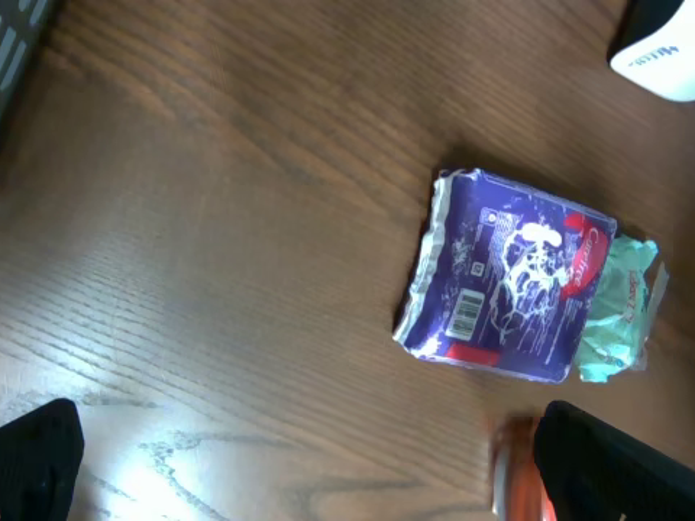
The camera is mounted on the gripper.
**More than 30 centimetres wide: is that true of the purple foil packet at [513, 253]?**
no

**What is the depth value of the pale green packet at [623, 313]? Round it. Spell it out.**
thirty-five centimetres

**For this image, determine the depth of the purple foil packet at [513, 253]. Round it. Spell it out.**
thirty centimetres

